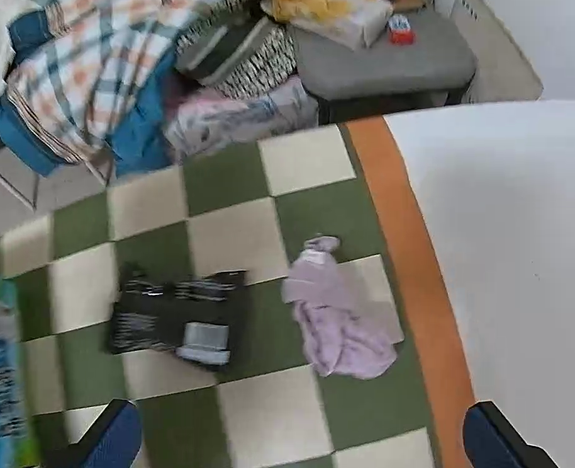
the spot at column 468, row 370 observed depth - 281 mm
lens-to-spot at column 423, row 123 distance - 366 mm
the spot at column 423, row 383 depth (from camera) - 281 mm
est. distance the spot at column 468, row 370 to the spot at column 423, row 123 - 240 mm
